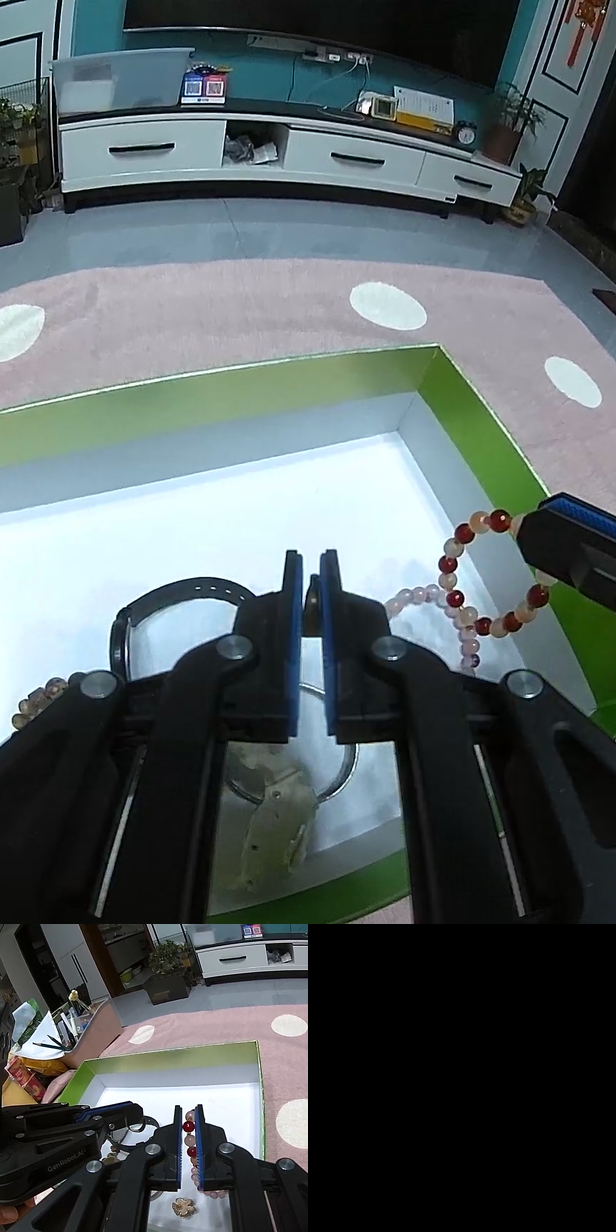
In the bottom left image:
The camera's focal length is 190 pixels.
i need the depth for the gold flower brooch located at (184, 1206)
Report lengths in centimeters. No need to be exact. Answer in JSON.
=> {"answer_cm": 16}
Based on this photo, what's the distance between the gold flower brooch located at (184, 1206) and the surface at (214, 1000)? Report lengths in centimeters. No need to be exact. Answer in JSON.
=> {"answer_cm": 150}
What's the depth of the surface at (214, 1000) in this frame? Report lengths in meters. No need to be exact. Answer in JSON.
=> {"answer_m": 1.39}
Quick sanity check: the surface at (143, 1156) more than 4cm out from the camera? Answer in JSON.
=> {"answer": true}
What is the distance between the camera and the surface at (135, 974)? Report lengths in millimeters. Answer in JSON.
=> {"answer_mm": 3098}
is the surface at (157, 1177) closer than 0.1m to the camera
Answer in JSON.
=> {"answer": true}
